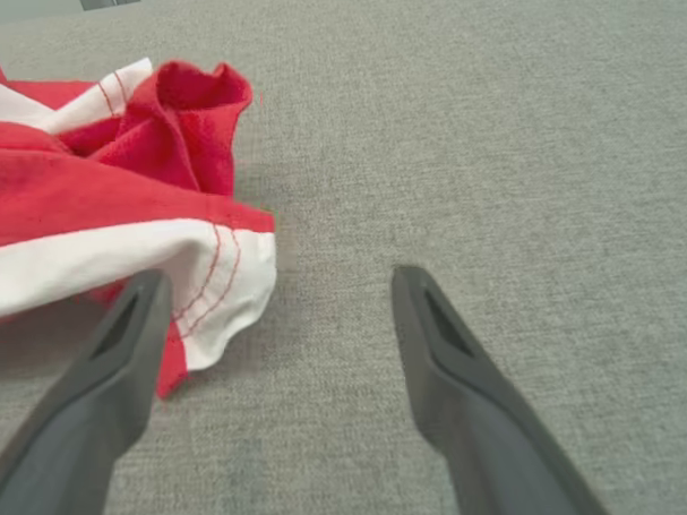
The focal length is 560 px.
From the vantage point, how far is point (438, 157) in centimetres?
20.5

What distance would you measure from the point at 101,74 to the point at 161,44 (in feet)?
0.127

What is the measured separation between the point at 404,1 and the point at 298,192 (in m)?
0.165

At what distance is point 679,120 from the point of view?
8.54 inches

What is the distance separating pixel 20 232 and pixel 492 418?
0.117 metres

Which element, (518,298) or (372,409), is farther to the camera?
(518,298)

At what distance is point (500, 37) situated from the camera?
0.865ft

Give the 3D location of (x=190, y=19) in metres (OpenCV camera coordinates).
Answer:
(-0.088, -0.138, 0.310)

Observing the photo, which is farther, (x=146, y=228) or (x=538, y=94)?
(x=538, y=94)

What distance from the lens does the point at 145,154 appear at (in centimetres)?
15.2

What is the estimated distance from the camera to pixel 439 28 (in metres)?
0.274

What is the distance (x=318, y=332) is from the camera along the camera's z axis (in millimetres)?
157

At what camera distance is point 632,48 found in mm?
254

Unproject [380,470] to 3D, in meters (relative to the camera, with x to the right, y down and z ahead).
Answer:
(0.008, 0.050, 0.134)

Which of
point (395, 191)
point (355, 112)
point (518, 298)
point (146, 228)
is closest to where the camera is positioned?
point (146, 228)

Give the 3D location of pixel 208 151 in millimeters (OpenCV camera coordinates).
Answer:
(-38, -30, 156)

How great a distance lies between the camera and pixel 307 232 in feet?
0.595

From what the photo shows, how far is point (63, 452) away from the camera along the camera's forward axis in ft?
0.212

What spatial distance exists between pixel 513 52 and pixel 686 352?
0.152 metres

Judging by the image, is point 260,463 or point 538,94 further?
point 538,94

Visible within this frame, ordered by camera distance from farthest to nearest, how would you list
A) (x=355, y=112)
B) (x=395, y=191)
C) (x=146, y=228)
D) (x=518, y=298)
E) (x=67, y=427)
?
(x=355, y=112)
(x=395, y=191)
(x=518, y=298)
(x=146, y=228)
(x=67, y=427)

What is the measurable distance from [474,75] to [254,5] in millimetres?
150

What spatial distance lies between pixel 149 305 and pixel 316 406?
6.6 centimetres
